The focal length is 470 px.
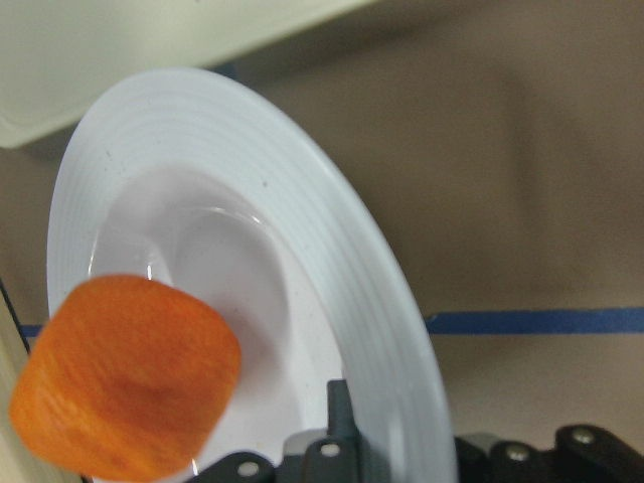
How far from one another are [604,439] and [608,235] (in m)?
0.080

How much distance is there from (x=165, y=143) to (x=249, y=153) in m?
0.041

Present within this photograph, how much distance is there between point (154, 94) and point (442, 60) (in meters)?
0.100

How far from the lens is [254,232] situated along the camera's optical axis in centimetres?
17.8

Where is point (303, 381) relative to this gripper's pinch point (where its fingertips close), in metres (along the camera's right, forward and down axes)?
(-0.021, 0.031, -0.001)

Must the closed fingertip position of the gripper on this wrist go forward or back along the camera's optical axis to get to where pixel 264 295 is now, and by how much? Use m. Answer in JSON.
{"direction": "forward", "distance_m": 0.030}

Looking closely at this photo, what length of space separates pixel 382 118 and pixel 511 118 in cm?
4.8

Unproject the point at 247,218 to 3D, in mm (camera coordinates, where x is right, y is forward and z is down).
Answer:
(-30, 175, -7)

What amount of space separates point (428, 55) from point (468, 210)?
59 mm

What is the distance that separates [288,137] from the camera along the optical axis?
12.3 cm

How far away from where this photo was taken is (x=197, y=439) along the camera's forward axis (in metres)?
0.174

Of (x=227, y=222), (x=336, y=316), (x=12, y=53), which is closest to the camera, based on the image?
(x=336, y=316)

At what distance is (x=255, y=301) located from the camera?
0.634 ft

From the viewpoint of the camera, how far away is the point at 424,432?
112 millimetres

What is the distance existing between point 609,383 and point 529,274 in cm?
5.1

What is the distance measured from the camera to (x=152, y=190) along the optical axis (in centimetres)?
17.8

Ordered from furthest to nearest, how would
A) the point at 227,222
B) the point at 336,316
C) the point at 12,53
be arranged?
the point at 12,53
the point at 227,222
the point at 336,316

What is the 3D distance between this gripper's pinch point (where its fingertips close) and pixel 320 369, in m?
0.027

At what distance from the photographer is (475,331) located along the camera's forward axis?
19.2 centimetres

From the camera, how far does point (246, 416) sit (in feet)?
0.670

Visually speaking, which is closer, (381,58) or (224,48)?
(381,58)

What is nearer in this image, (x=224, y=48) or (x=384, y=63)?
(x=384, y=63)

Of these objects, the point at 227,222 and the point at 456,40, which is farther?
the point at 227,222

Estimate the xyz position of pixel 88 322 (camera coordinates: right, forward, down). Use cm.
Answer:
(-9.3, 18.0, 3.3)

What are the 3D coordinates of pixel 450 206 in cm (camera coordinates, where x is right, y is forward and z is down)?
(4.8, 18.2, -1.2)

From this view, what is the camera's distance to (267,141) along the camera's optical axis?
0.417 feet

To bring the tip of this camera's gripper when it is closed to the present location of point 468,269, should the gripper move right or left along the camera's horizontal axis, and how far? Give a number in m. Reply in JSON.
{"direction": "right", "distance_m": 0.045}
